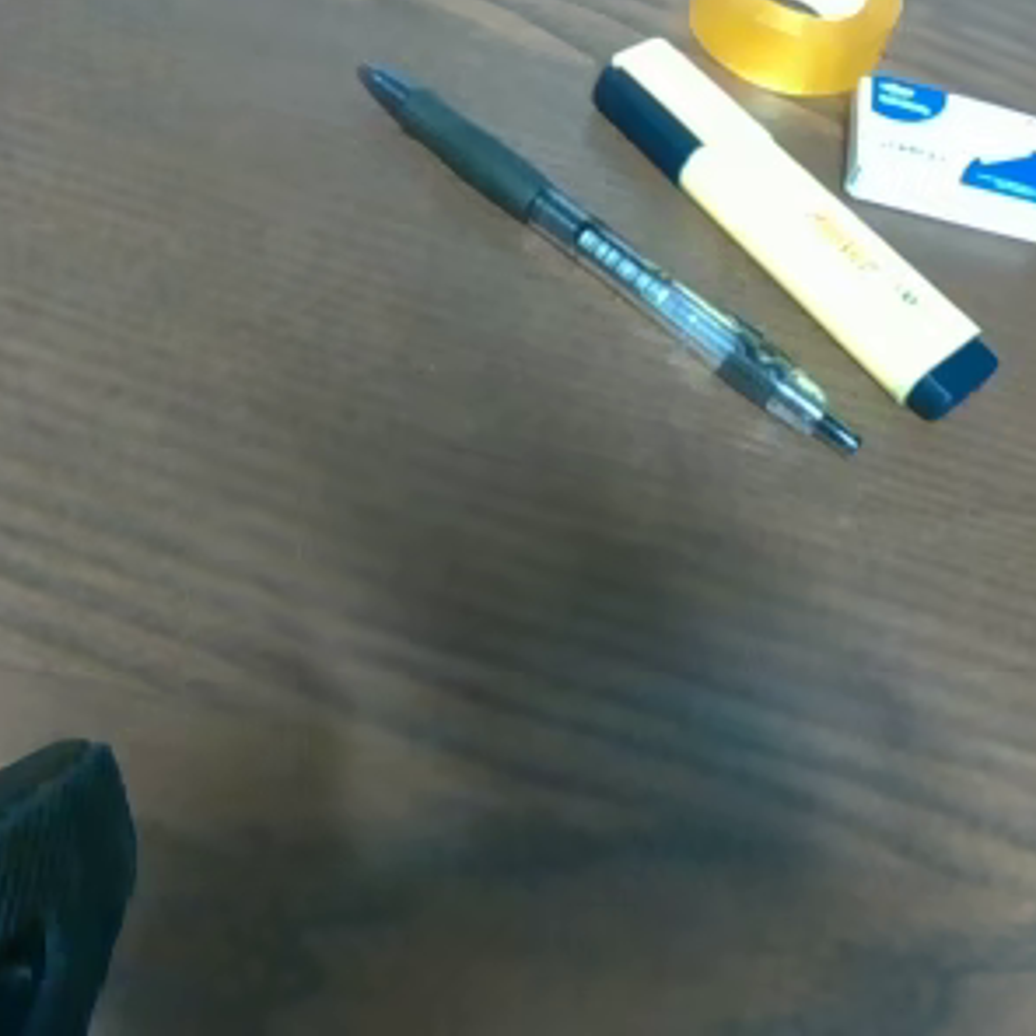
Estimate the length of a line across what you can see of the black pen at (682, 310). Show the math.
Physical size ~ 14.4 cm
Edges: (367, 66), (854, 443)
Size in the image = sqrt((854 - 367)**2 + (443 - 66)**2) = 616 px
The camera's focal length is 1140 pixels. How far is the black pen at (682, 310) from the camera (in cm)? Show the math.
Depth = focal length * physical size / size in the image = 1140 * 14.4 / 616 = 26.6 cm
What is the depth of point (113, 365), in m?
0.219
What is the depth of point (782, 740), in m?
0.206
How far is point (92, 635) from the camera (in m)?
0.191
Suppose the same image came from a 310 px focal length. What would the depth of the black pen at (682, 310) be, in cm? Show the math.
Depth = focal length * physical size / size in the image = 310 * 14.4 / 616 = 7.2 cm
